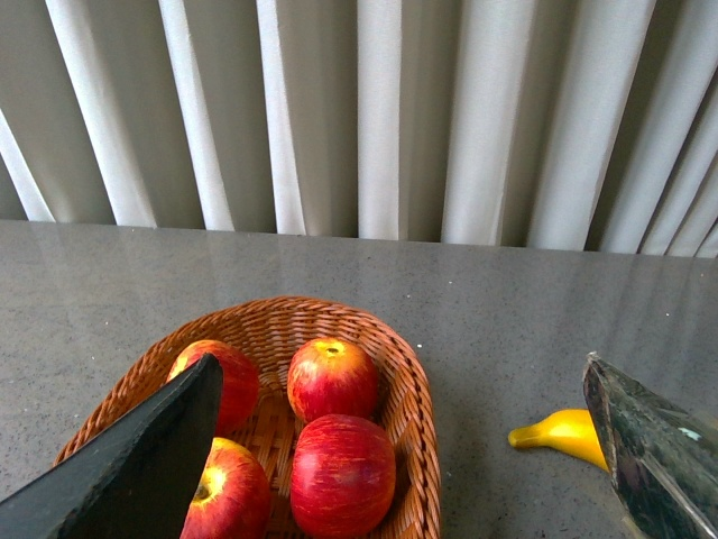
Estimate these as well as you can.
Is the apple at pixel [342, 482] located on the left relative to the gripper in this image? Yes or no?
yes
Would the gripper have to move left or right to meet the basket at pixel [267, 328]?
left
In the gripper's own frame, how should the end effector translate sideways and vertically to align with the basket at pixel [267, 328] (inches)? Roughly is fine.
4 in to the left; 7 in down
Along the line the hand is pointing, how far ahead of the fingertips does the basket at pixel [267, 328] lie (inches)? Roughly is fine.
11 in
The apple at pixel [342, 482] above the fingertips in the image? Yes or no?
no
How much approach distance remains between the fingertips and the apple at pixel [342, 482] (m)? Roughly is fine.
0.08 m
